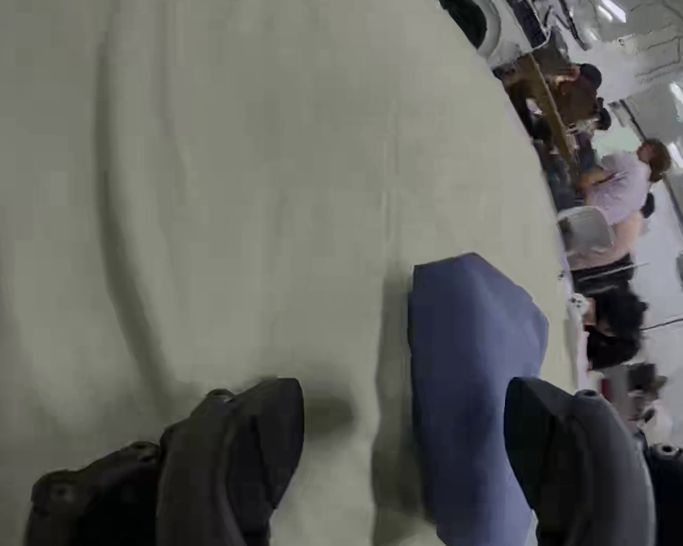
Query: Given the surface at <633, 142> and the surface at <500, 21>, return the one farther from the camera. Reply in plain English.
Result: The surface at <633, 142> is further away.
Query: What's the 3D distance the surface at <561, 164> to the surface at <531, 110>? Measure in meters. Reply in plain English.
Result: About 0.67 m.
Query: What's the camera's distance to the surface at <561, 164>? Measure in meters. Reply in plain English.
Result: It's 1.44 m away.
